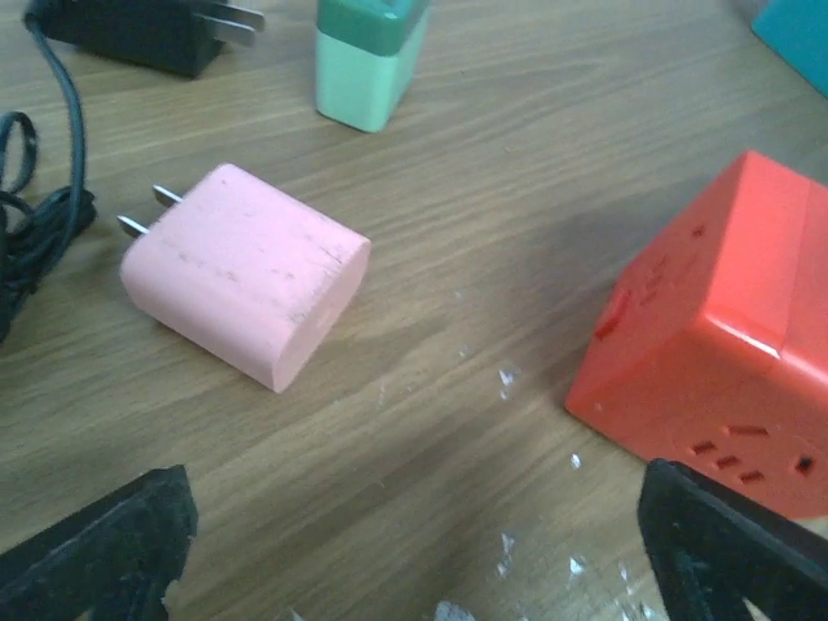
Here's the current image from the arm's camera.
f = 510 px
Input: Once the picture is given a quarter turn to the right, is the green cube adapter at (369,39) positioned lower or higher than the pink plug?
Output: lower
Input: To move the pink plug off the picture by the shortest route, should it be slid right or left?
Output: left
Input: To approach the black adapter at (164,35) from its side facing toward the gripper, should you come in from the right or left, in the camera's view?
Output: right
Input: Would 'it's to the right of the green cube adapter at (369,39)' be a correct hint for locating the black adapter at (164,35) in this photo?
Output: no
